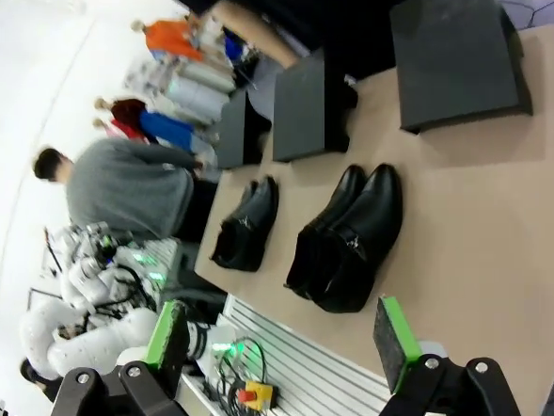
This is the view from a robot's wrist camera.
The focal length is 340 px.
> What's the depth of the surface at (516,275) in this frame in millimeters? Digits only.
352
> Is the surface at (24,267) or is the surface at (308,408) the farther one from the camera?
surface at (24,267)
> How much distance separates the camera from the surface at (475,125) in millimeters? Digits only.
468
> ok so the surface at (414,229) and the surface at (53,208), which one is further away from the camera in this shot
surface at (53,208)
